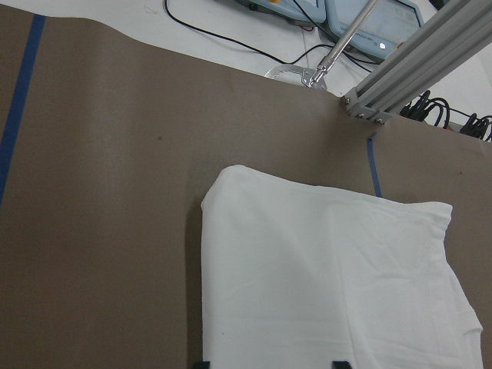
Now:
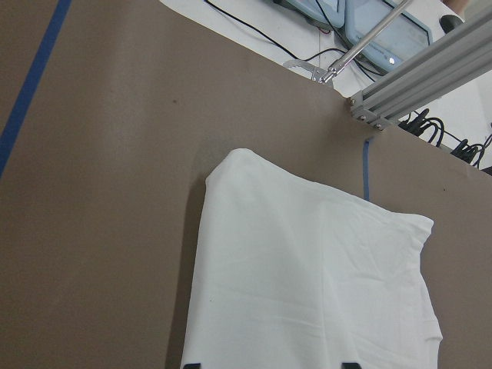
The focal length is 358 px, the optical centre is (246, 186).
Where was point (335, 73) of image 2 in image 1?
[325, 70]
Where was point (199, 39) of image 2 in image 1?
[174, 64]
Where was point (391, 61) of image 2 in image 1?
[382, 46]
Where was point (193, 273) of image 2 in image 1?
[201, 306]
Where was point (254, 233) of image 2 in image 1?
[260, 253]
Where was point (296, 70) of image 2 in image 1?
[284, 76]
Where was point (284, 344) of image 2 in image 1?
[310, 365]
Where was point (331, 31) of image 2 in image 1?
[315, 28]
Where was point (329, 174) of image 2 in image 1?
[331, 176]
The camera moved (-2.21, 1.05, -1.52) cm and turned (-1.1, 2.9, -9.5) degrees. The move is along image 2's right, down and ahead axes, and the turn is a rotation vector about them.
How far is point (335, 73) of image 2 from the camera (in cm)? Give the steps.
In image 1: (325, 70)
Lens distortion: small
Without the rotation = (325, 70) rotated by (1.1, -2.9, 9.5) degrees = (325, 77)
Disparity in x = 325 − 335 = -10 px
Pixels from centre = 325 − 246 = 79 px
Depth = (focal length × move right − pixels from centre × move ahead) / disparity = (358 × (-2.21) − 79 × (-1.52)) / (-10) = (-791.18 − (-120.08)) / (-10) = -671.1 / (-10) = 67.1 cm
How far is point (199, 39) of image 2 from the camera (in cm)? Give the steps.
In image 1: (174, 64)
Lens distortion: small
Without the rotation = (174, 64) rotated by (1.1, -2.9, 9.5) degrees = (177, 43)
Disparity in x = 177 − 199 = -22 px
Pixels from centre = 177 − 246 = -69 px
Depth = (focal length × move right − pixels from centre × move ahead) / disparity = (358 × (-2.21) − (-69) × (-1.52)) / (-22) = (-791.18 − 104.88) / (-22) = -896.06 / (-22) = 40.7 cm
